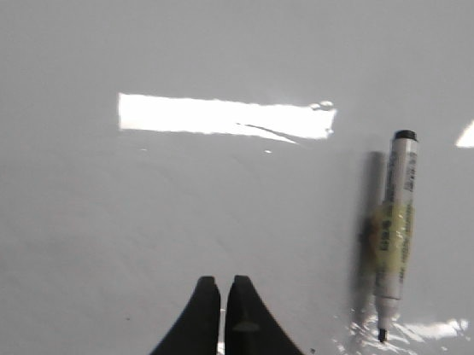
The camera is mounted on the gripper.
Would the gripper have to move left or right to meet the board at (81, 240)?
Left
How far away along the pointing direction is the board at (81, 240) from the gripper fingertips, in cm?
9.3 cm
